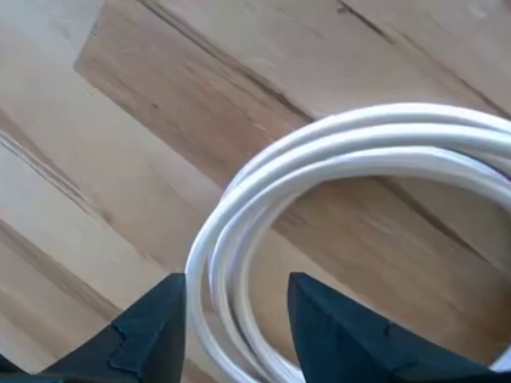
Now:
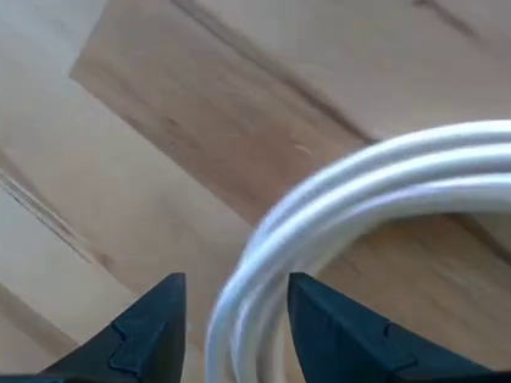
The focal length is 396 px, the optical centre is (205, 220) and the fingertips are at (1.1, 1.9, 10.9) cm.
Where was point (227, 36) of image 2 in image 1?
[194, 36]
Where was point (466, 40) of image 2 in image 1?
[381, 39]
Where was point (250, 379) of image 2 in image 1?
[224, 309]
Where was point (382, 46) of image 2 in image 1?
[316, 44]
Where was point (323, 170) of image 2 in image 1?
[275, 142]
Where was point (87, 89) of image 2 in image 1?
[87, 80]
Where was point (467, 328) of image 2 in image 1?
[393, 268]
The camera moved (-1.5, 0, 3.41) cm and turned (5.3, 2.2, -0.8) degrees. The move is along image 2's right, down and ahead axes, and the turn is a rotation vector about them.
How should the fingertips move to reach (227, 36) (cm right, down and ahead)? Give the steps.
Match in image 1: (194, 36)
Lens distortion: small
With the camera's turn undone = (194, 36) rotated by (-5.3, -2.2, 0.8) degrees = (182, 78)
Parallax in x = 182 − 227 = -45 px
Pixels from centre = 182 − 205 = -23 px
Depth = (focal length × move right − pixels from centre × move ahead) ÷ parallax = (396 × (-1.5) − (-23) × 3.41) ÷ (-45) = (-594 − (-78.43)) ÷ (-45) = -515.57 ÷ (-45) = 11.5 cm
Right of the camera = (x − centre x) × depth ÷ focal length = (227 − 205) × 11.5 ÷ 396 = 0.6 cm
Down from the camera = (y − centre y) × depth ÷ focal length = (36 − 220) × 11.5 ÷ 396 = -5.3 cm
From the fingertips = (right, down, depth) − fingertips = (0.6, -5.3, 11.5) − (1.1, 1.9, 10.9) = (-0.5, -7.2, 0.6) cm
Between the fingers? no
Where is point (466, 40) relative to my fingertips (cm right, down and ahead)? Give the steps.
Match in image 1: (381, 39)
Lens distortion: small
With the camera's turn undone = (381, 39) rotated by (-5.3, -2.2, 0.8) degrees = (359, 86)
Parallax in x = 359 − 466 = -107 px
Pixels from centre = 359 − 205 = 154 px
Depth = (focal length × move right − pixels from centre × move ahead) ÷ parallax = (396 × (-1.5) − 154 × 3.41) ÷ (-107) = (-594 − 525.14) ÷ (-107) = -1119.14 ÷ (-107) = 10.5 cm
Right of the camera = (x − centre x) × depth ÷ focal length = (466 − 205) × 10.5 ÷ 396 = 6.9 cm
Down from the camera = (y − centre y) × depth ÷ focal length = (40 − 220) × 10.5 ÷ 396 = -4.8 cm
From the fingertips = (right, down, depth) − fingertips = (6.9, -4.8, 10.5) − (1.1, 1.9, 10.9) = (5.8, -6.7, -0.4) cm
Between the fingers? no
